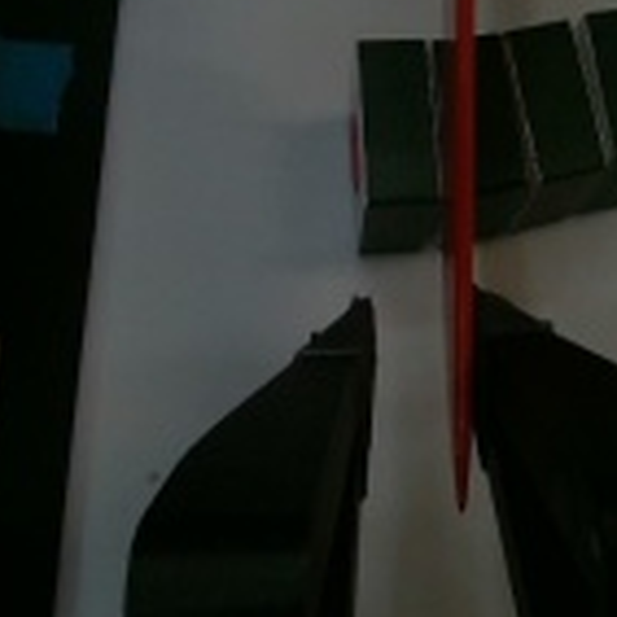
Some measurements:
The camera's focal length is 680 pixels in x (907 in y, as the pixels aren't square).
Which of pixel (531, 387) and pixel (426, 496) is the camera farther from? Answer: Pixel (426, 496)
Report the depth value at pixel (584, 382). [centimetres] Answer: 9.4cm
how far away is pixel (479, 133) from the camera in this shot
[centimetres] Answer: 19.8cm
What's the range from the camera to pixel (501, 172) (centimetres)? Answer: 19.6cm
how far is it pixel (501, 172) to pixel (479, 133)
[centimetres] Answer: 1.1cm
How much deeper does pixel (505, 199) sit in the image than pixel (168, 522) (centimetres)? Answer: 12.3cm
